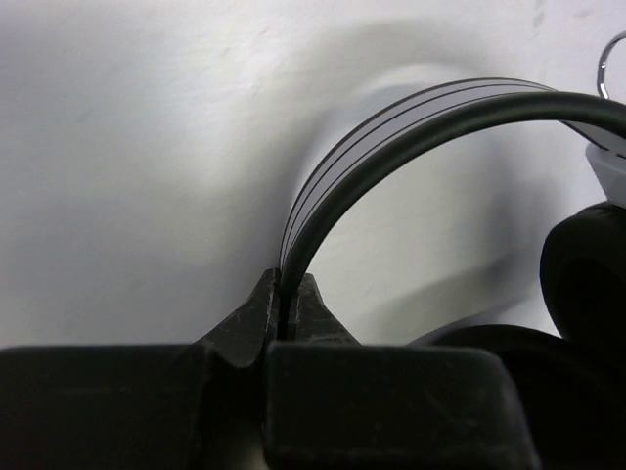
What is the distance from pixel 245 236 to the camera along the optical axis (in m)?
0.14

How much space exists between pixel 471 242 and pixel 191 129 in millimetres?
145

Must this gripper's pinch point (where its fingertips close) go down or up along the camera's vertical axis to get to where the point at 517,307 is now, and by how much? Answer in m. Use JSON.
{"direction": "down", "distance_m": 0.025}

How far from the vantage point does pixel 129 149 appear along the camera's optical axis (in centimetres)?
11.2

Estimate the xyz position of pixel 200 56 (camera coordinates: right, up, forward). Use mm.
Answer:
(-31, 54, 112)

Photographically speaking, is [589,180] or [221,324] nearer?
[221,324]

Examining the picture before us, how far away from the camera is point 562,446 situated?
15.8cm

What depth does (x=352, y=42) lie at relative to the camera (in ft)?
0.43

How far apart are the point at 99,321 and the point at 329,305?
0.09 m

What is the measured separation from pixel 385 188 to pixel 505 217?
81mm

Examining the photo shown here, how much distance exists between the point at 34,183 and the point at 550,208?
0.24 m

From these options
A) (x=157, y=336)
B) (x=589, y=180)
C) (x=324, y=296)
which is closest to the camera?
(x=157, y=336)

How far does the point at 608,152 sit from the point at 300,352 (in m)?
0.14

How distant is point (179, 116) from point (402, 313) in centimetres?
13.4

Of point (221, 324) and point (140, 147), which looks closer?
point (221, 324)

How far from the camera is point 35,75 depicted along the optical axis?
0.319 feet

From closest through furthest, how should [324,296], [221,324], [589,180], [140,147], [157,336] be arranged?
[221,324] < [140,147] < [157,336] < [324,296] < [589,180]

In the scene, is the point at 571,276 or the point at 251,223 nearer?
the point at 251,223

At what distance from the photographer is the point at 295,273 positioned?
0.377 ft

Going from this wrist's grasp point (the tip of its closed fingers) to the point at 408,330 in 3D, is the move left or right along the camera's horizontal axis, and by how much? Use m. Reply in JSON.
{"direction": "right", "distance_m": 0.057}

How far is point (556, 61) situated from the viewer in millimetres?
176

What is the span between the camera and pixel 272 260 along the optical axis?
0.479 feet

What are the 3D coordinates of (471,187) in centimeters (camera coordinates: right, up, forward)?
(7.8, 2.4, 18.0)

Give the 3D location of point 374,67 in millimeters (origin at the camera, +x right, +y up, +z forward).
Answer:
(25, 62, 137)

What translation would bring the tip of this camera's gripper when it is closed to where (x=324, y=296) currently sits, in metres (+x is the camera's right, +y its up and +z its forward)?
(0.013, -0.008, 0.013)

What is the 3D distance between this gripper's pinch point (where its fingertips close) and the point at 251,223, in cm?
2.9

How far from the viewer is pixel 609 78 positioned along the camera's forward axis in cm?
19.7
